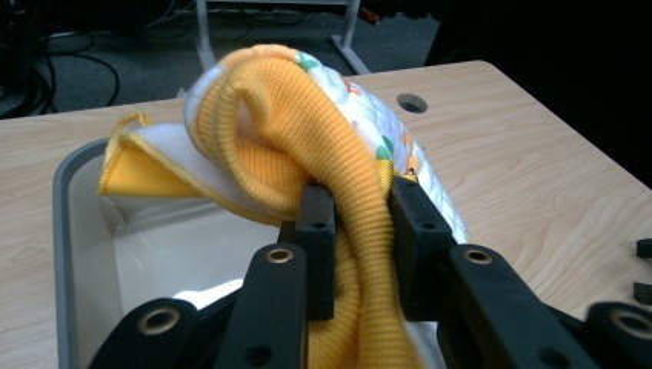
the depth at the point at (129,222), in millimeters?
Approximately 296 mm.
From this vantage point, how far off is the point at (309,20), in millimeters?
The point at (309,20) sits about 2005 mm away.
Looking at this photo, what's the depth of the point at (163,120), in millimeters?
I'd estimate 387 mm.
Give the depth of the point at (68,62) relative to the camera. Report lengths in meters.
Depth: 1.388 m.
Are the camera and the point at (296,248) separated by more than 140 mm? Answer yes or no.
no
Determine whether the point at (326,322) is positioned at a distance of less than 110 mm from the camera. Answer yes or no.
yes
